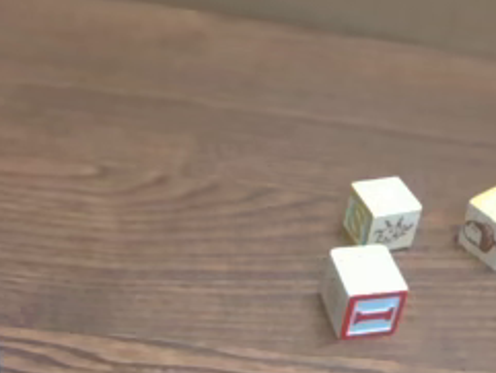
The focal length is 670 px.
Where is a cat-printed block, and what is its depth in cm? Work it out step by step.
Location: (381, 219)
Edges: (344, 213), (420, 213)
Span in the image = 420 - 344 = 76 px
Actual span ≈ 4.2 cm
Depth = focal length * actual span / span in the image = 670 * 4.2 / 76 = 37.0 cm
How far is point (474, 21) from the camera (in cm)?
62.8
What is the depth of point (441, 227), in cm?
40.0
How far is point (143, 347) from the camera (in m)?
0.290
